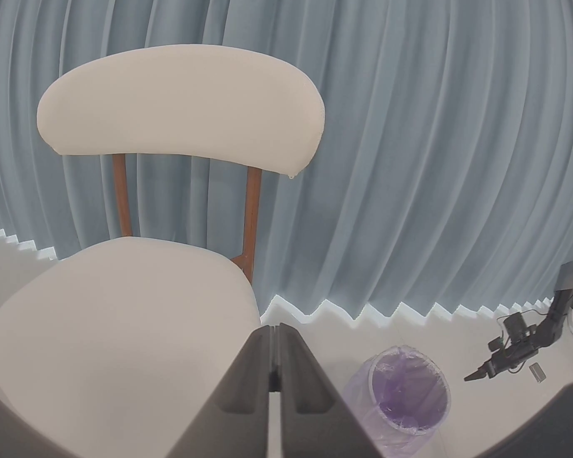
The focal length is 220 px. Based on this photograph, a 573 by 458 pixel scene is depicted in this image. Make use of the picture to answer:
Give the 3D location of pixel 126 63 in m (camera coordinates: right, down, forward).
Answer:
(-0.274, -0.286, 0.249)

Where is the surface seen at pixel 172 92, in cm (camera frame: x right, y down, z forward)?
(-18.7, -22.6, 28.8)

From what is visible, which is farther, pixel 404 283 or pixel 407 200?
pixel 404 283

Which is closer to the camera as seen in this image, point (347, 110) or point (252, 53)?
point (252, 53)

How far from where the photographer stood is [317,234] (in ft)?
2.26

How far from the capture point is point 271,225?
59.6cm

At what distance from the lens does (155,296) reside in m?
0.28

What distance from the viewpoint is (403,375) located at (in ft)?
1.54

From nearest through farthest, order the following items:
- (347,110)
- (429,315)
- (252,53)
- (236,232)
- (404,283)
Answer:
(252,53)
(347,110)
(236,232)
(404,283)
(429,315)

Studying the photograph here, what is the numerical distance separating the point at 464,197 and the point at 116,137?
1.07 metres

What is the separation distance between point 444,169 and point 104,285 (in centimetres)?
91.9

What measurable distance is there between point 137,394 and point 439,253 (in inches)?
39.75

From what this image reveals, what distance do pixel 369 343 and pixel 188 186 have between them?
0.87 m

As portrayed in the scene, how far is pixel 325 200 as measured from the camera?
2.107ft

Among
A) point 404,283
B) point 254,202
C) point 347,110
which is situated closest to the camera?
point 254,202

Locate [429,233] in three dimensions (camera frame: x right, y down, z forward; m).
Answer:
(0.503, 0.019, 0.682)

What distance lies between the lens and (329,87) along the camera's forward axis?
0.52 m

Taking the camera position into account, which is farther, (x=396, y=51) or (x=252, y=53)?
(x=396, y=51)

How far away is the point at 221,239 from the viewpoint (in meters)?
0.64

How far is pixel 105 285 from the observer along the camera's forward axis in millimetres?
267

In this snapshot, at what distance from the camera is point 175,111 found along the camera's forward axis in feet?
1.00

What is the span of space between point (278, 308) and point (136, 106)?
32.51 inches

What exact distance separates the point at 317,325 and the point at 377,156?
0.67 metres
